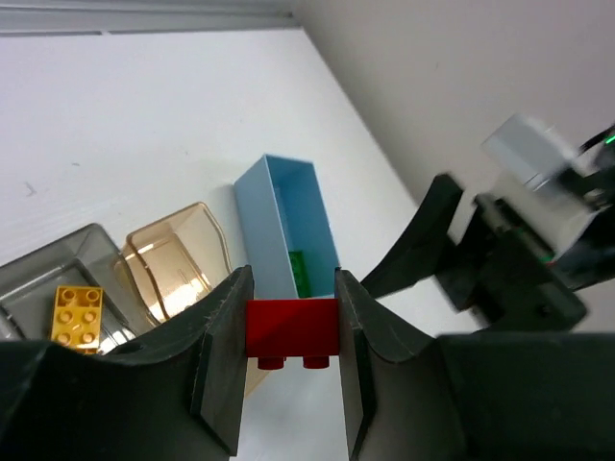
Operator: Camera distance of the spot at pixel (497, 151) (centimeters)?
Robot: 19.5 cm.
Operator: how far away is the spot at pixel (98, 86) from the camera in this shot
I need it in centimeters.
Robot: 39.3 cm.
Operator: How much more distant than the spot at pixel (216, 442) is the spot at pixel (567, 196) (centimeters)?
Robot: 9.6 cm.
